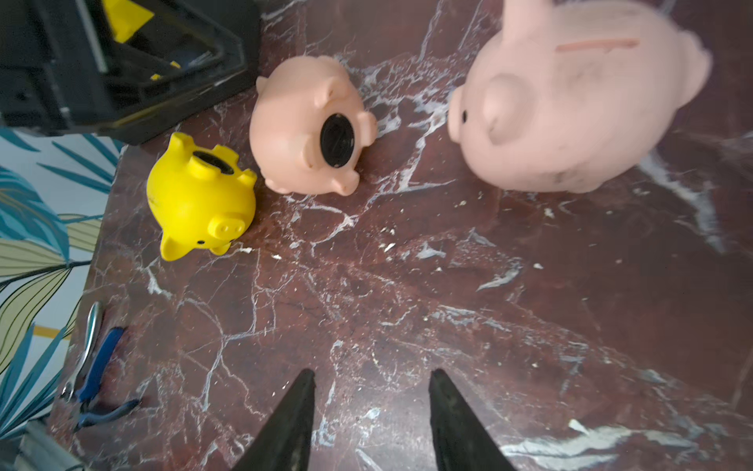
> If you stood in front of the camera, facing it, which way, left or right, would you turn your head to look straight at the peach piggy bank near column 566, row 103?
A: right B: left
B
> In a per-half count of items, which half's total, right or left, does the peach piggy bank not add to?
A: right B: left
B
